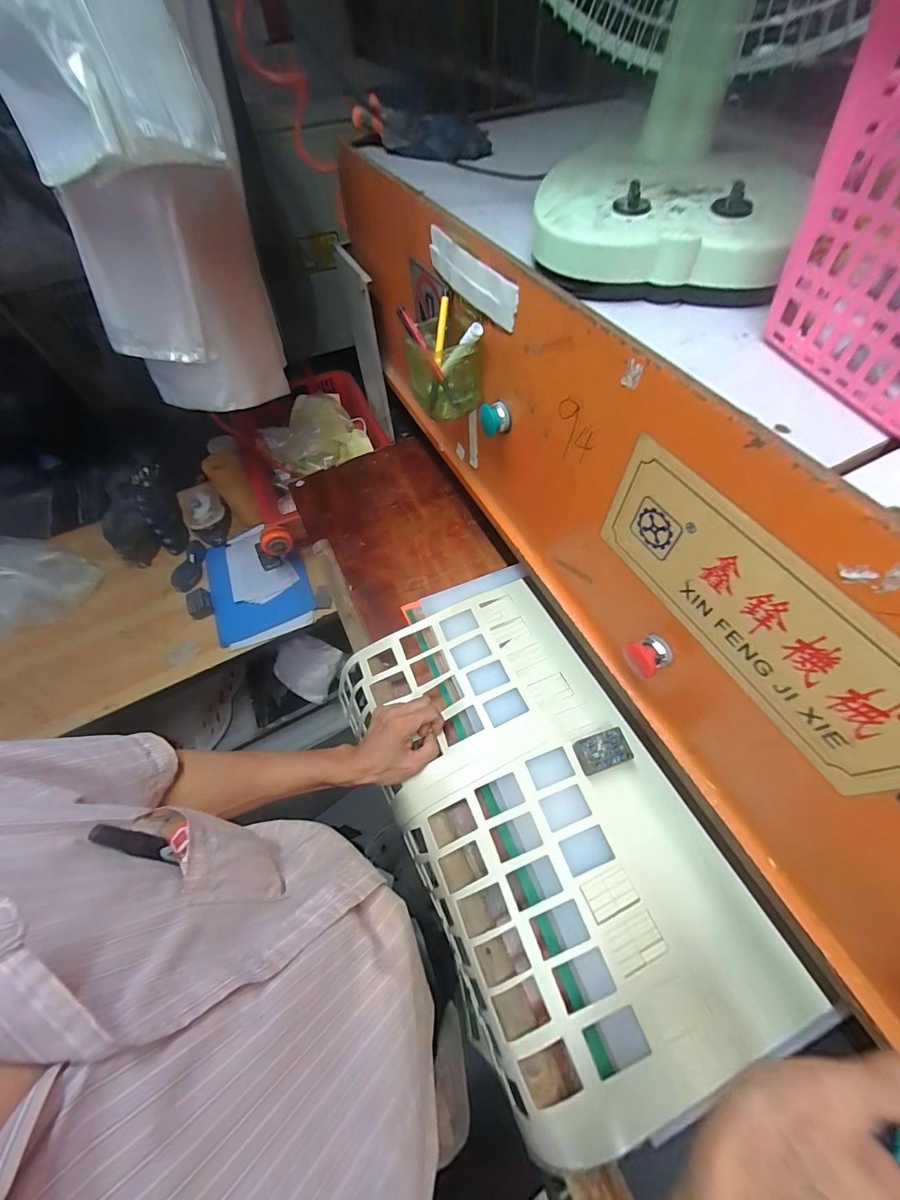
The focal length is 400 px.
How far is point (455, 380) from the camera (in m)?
0.465
